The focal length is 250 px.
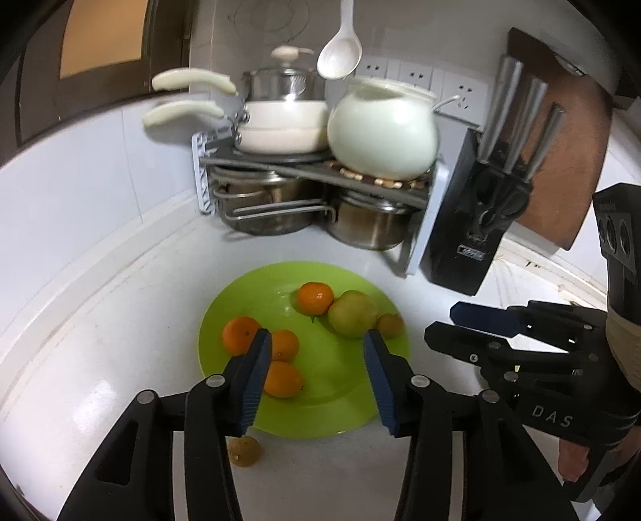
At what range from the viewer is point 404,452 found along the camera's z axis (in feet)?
0.55

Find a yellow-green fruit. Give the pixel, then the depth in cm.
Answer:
(351, 314), 23.7 cm

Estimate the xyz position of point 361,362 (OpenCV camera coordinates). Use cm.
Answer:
(4.5, 9.2, 23.6)

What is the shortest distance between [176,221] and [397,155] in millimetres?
383

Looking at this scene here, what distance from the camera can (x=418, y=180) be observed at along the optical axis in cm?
30.7

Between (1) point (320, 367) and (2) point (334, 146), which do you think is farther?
(2) point (334, 146)

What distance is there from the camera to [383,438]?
0.18m

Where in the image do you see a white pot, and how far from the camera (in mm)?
[382,128], 239 mm

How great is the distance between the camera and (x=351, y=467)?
0.518 ft

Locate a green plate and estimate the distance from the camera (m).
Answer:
[332, 384], 0.216 m

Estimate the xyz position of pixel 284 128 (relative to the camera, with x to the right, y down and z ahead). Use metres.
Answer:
(-0.048, -0.206, 0.311)

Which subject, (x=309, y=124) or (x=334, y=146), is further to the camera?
(x=309, y=124)

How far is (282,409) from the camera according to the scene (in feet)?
0.61

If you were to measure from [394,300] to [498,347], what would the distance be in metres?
0.22

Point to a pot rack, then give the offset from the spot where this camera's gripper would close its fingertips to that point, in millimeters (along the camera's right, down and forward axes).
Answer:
[312, 176], offset (-7, -159, 176)

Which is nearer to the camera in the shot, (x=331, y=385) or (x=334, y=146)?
(x=331, y=385)

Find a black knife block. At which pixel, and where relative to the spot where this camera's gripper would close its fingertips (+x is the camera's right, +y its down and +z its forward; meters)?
(477, 224), offset (0.213, -0.098, 0.144)

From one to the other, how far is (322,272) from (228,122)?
1.198 ft

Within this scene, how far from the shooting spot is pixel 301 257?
14.65 inches

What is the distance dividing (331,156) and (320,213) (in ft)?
0.48

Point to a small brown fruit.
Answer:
(390, 326)

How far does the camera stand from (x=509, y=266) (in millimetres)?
408

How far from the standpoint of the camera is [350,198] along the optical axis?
0.35 m
